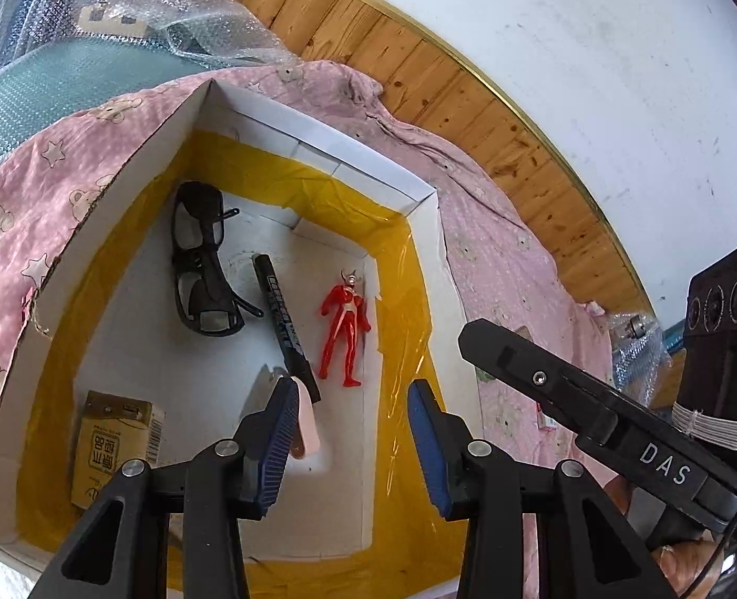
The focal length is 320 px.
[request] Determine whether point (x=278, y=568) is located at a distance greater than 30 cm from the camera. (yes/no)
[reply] No.
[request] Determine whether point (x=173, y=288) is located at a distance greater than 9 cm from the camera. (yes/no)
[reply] Yes.
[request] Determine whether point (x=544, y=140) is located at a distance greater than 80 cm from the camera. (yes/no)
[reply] No.
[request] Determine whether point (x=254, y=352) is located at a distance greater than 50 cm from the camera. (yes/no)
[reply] No.
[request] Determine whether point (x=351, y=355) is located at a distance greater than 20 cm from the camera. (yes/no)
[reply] Yes.
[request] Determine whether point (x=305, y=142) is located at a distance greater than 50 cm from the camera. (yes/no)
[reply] No.
